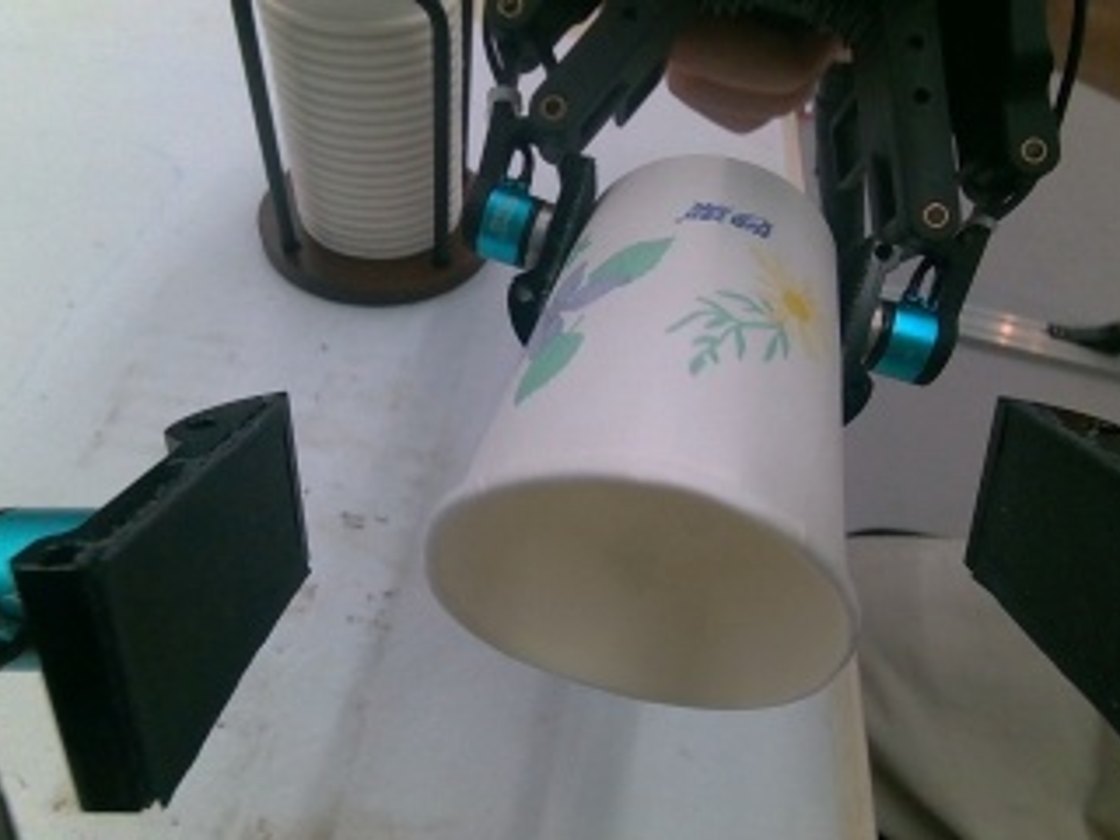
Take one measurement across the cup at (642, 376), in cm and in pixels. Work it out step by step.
Real size ≈ 9.9 cm
Endpoints: (642, 169), (642, 698)
Size in pixels = 698 - 169 = 529 px
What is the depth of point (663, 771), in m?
0.219
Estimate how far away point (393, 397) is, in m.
0.295
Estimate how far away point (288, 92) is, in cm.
27.7
